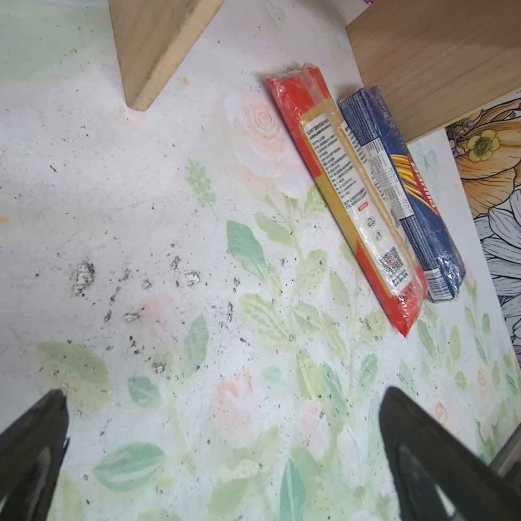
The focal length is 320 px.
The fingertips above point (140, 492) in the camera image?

Yes.

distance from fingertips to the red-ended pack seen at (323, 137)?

About 275 millimetres.

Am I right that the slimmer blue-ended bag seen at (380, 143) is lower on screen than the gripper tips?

No.

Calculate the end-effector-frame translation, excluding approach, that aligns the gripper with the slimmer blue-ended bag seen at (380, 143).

191 millimetres to the right; 1 millimetre up.

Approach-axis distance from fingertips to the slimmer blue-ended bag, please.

About 325 millimetres.

